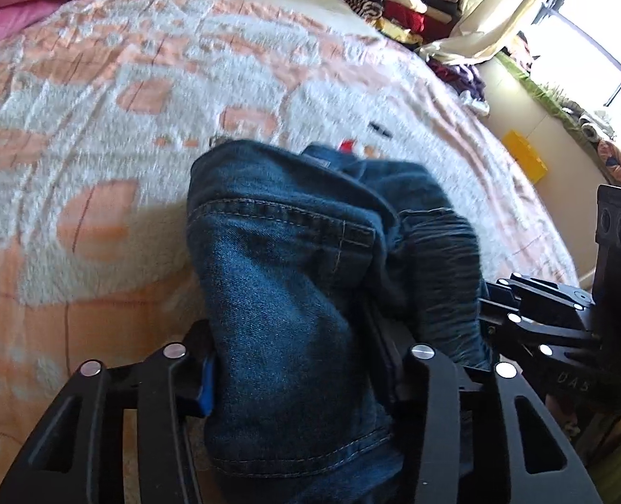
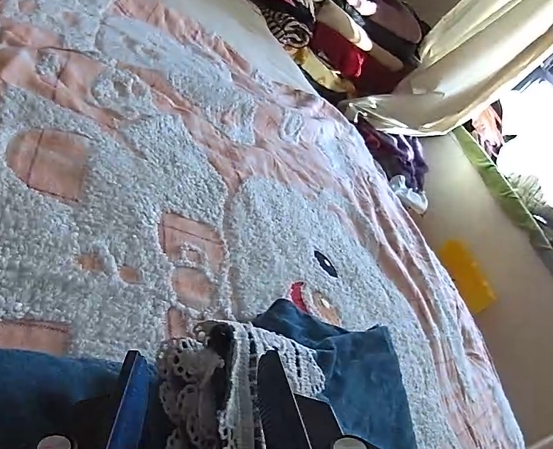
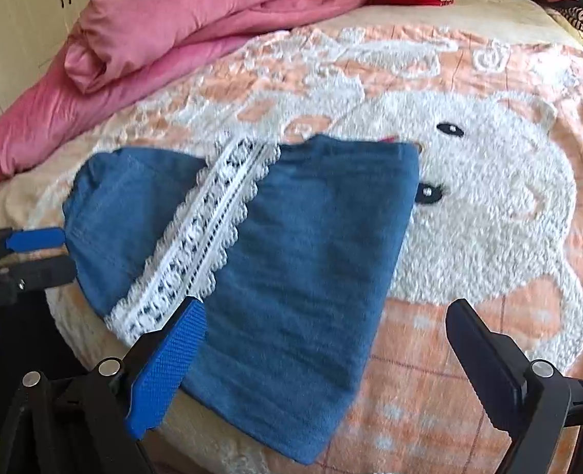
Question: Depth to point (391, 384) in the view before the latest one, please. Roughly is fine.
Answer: The image puts point (391, 384) in the view before the latest one at a depth of 0.26 m.

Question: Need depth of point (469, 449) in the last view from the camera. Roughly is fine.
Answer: The z-distance from the camera to point (469, 449) in the last view is 0.13 m.

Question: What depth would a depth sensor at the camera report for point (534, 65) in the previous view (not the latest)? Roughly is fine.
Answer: The distance between the lens and point (534, 65) in the previous view (not the latest) is 1.54 m.

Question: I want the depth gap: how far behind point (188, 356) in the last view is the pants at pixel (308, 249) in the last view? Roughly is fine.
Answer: Behind point (188, 356) in the last view, at a greater camera distance, sits the pants at pixel (308, 249) in the last view, by 0.11 m.

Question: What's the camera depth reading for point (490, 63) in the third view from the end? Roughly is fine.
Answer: The scene depth at point (490, 63) in the third view from the end is 1.31 m.

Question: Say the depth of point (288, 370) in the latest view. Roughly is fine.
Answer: The distance between the camera and point (288, 370) in the latest view comes out to 0.17 m.

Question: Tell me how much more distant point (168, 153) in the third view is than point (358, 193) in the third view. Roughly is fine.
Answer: Along the optical axis, point (168, 153) in the third view is offset behind point (358, 193) in the third view by 0.09 m.

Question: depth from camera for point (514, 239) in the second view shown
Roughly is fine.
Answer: From the lens, point (514, 239) in the second view shown is about 1.66 m away.

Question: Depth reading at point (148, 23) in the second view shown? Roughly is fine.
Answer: The estimated depth of point (148, 23) in the second view shown from the camera is 0.47 m.

